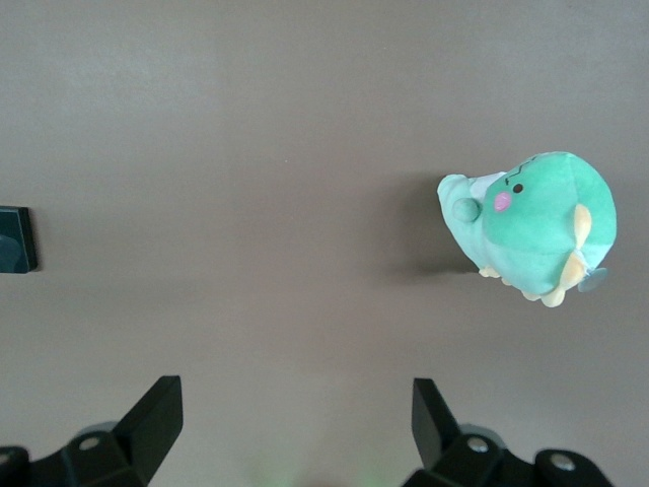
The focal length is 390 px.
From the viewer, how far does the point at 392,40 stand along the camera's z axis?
1.405ft

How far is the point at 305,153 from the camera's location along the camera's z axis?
0.464m

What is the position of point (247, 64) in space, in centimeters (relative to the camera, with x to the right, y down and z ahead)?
(-8.8, -20.1, 43.5)

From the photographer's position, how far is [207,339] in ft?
1.765

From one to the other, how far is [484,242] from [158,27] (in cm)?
41.2

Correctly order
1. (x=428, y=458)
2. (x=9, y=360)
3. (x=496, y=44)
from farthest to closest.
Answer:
1. (x=9, y=360)
2. (x=496, y=44)
3. (x=428, y=458)

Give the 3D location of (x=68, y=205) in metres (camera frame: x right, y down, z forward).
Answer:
(-0.321, -0.049, 0.482)

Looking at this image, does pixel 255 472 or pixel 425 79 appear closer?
pixel 425 79

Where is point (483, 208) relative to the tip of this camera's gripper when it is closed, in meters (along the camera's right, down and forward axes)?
(0.160, -0.095, 0.211)

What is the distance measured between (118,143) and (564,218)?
471 millimetres

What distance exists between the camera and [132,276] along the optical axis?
51.0 centimetres

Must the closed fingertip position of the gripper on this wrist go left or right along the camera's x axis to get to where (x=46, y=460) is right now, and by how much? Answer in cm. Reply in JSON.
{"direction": "left", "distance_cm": 6.4}

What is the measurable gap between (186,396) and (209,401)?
1.35 inches

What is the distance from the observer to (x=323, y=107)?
1.472 feet

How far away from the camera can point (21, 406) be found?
1.867 ft

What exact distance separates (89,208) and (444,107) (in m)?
0.446

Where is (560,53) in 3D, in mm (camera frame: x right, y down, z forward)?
(260, -214, 433)

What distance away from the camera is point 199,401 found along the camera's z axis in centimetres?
56.8

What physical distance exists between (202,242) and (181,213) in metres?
0.045

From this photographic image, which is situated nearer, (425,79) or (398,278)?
(425,79)

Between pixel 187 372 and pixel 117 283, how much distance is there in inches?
6.18

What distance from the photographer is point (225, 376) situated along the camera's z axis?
0.556 m

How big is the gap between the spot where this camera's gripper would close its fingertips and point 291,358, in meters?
0.398

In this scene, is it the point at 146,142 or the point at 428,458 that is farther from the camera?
the point at 146,142

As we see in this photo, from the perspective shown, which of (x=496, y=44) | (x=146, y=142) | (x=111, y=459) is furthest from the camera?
(x=146, y=142)

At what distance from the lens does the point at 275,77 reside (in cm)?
43.9

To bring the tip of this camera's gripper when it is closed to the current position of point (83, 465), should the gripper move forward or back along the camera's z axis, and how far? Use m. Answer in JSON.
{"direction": "back", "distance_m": 0.066}
